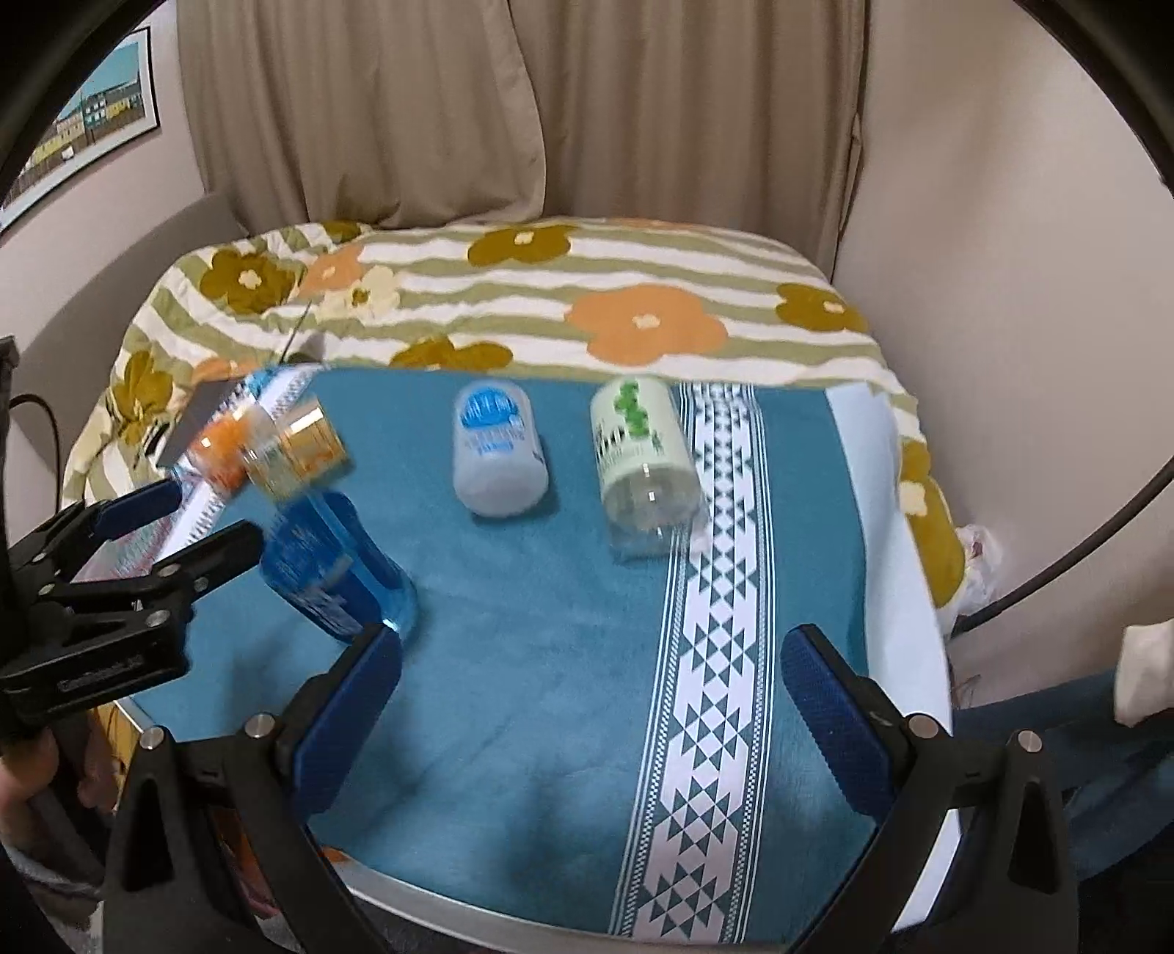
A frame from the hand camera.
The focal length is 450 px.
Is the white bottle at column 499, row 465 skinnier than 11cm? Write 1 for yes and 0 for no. 1
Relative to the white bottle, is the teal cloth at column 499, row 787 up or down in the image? down
